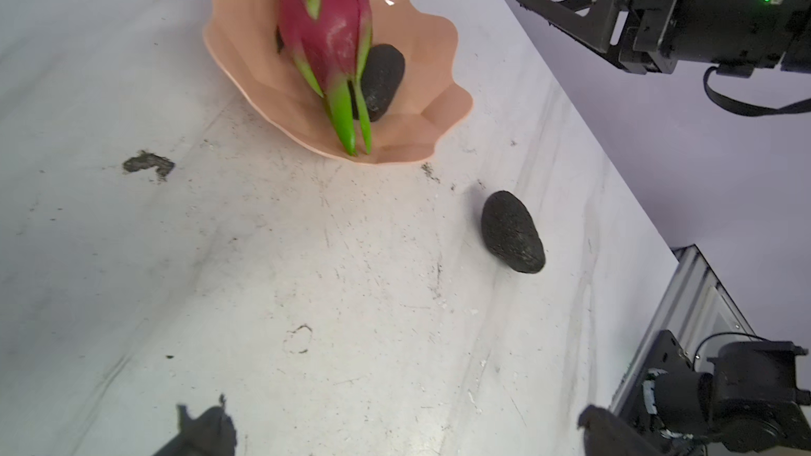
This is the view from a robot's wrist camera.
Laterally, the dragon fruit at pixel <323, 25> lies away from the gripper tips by 7.3 cm left.
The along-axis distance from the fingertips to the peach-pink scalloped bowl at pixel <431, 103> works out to 33.5 cm.
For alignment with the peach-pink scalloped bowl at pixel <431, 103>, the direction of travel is right.
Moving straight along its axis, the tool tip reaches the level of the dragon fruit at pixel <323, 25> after 26.2 cm.
